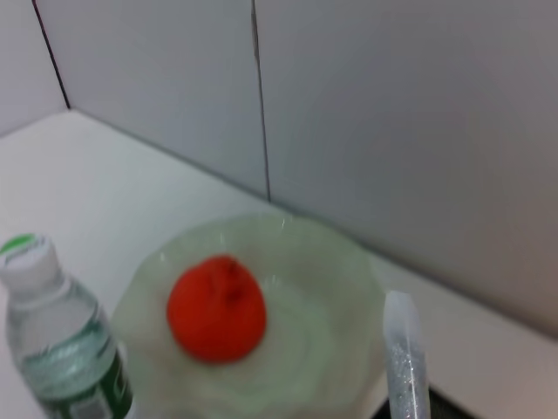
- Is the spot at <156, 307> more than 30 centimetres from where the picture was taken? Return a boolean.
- True
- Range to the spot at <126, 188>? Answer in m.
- About 0.652 metres from the camera.
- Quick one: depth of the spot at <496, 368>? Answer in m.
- 0.434 metres, roughly.
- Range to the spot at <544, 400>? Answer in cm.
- Approximately 41.0 centimetres.
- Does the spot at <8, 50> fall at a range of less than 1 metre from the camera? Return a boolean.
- True
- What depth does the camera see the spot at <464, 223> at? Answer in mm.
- It's about 459 millimetres away.
